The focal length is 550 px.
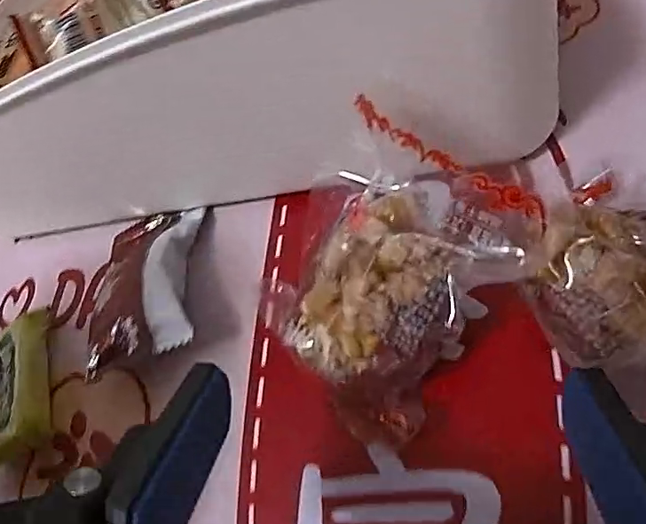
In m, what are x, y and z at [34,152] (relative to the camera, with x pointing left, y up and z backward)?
(0.114, 0.040, -0.188)

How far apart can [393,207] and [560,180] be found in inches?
2.57

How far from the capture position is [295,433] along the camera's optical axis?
0.151 meters

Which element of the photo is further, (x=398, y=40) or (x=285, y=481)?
(x=285, y=481)

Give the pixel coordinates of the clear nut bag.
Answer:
(382, 303)

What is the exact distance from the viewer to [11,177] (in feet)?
0.684

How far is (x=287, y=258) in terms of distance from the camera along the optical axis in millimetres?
186

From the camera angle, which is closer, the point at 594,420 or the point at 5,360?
the point at 594,420

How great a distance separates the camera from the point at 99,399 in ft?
0.617

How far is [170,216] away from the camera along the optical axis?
0.220 meters

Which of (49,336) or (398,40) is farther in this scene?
(49,336)

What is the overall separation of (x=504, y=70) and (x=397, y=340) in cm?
7.5

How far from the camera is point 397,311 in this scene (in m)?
0.124

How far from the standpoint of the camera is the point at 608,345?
0.342ft

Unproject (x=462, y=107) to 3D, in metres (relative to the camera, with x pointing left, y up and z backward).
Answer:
(-0.038, 0.043, -0.143)

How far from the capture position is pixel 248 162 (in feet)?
0.591

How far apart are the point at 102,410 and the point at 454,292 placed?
13.8 centimetres

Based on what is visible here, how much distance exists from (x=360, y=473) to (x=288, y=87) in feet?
0.351
